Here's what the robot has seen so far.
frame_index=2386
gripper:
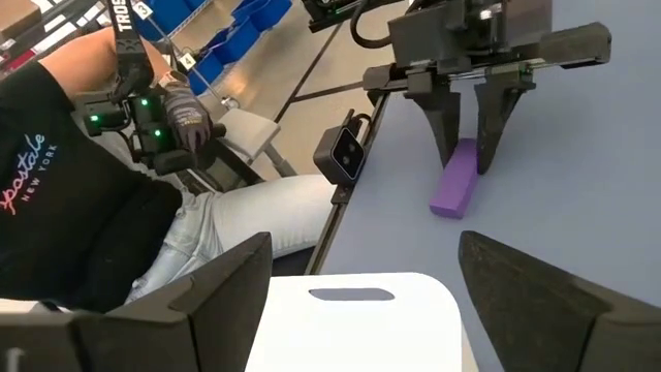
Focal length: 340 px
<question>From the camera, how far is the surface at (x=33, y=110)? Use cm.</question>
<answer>In camera coordinates, the surface at (x=33, y=110) has a depth of 51.9 centimetres.</answer>
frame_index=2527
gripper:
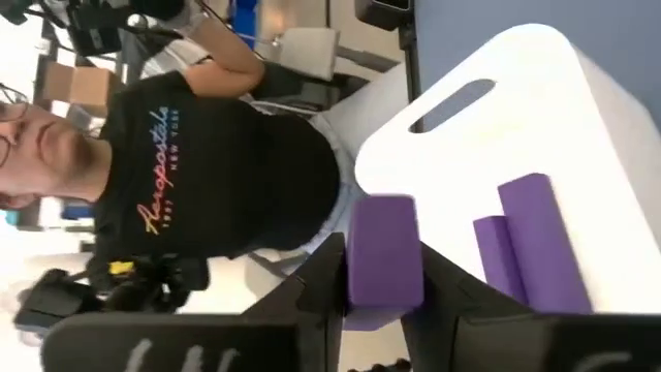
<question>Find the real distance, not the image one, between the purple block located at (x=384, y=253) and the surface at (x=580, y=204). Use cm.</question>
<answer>Measured point to point, the purple block located at (x=384, y=253) and the surface at (x=580, y=204) are 15.7 centimetres apart.</answer>
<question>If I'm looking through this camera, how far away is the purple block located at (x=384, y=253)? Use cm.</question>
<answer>In camera coordinates, the purple block located at (x=384, y=253) has a depth of 7.6 centimetres.</answer>
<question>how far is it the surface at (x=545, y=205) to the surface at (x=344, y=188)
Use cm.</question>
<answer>The actual distance between the surface at (x=545, y=205) and the surface at (x=344, y=188) is close to 50.3 centimetres.</answer>
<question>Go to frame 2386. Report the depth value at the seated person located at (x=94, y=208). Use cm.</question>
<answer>The seated person located at (x=94, y=208) lies at roughly 57.2 centimetres from the camera.</answer>
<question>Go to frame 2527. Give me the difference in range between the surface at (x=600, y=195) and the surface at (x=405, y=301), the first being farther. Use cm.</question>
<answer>Depth-wise, the surface at (x=600, y=195) exceeds the surface at (x=405, y=301) by 9.7 centimetres.</answer>
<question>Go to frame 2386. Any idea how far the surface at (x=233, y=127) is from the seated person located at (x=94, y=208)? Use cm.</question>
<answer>Measured point to point, the surface at (x=233, y=127) and the seated person located at (x=94, y=208) are 33.2 centimetres apart.</answer>
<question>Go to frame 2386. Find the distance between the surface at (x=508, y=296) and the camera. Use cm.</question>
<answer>Along the camera's viewing axis, the surface at (x=508, y=296) is 7.9 centimetres out.</answer>
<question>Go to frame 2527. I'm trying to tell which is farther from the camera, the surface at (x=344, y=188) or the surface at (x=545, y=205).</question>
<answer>Seen from the camera, of the surface at (x=344, y=188) and the surface at (x=545, y=205) the further one is the surface at (x=344, y=188).</answer>
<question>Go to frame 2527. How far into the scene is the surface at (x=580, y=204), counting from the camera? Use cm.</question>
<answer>The z-distance from the camera to the surface at (x=580, y=204) is 17.6 centimetres.</answer>
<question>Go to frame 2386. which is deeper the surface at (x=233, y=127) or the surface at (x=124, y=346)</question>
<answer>Looking at the surface at (x=233, y=127) and the surface at (x=124, y=346), the one further back is the surface at (x=233, y=127).</answer>
